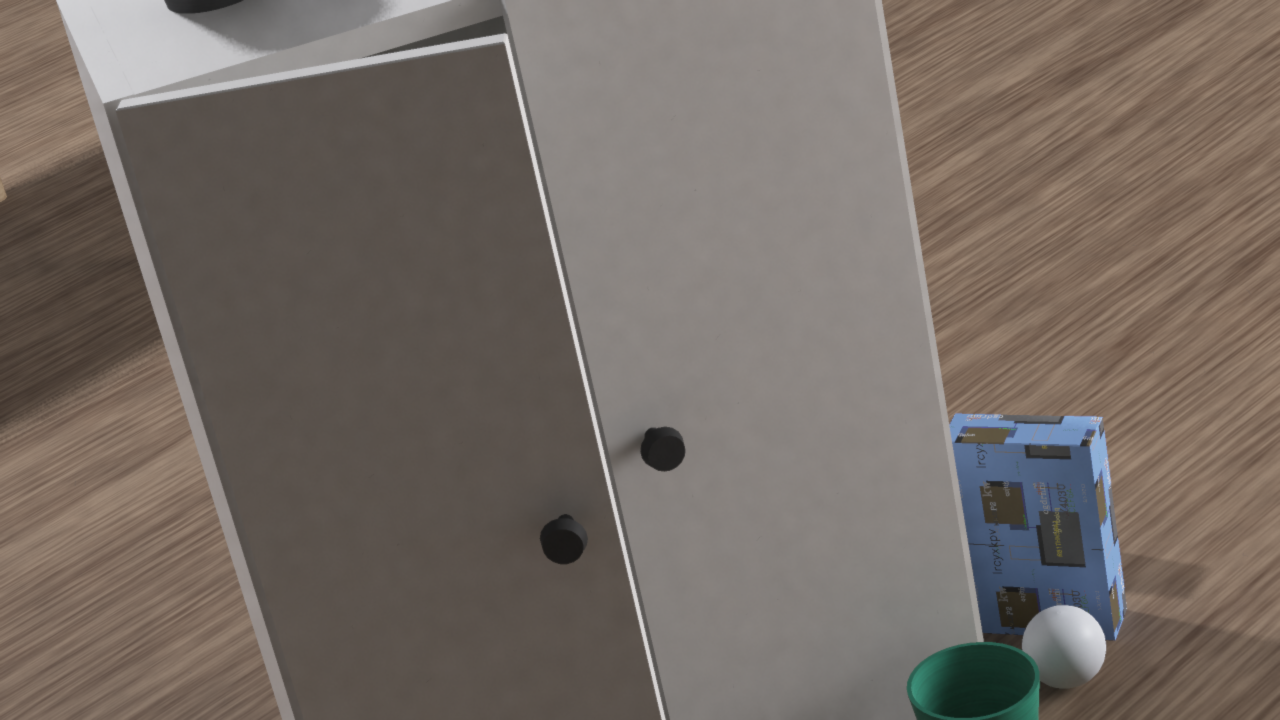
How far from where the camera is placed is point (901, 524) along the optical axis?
5.493 feet

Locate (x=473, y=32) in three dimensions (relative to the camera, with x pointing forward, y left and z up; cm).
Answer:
(169.5, 10.9, 21.4)

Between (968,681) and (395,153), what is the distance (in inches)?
21.90

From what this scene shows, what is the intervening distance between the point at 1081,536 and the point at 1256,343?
43.9cm

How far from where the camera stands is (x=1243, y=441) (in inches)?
79.38

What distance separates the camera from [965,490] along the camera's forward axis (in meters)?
1.800

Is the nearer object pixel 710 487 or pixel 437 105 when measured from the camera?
pixel 437 105

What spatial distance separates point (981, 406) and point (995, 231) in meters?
0.328

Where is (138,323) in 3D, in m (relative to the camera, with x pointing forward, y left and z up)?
(2.617, 0.506, 0.037)

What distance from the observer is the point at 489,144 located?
1.406 metres

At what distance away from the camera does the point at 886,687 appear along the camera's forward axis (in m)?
1.722

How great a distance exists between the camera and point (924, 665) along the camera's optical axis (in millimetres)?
1684

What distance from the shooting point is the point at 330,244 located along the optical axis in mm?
1438

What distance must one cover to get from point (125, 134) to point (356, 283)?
150 mm

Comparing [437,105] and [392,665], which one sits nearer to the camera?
[437,105]

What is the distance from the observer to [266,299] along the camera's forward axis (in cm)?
145.5

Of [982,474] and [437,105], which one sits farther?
[982,474]

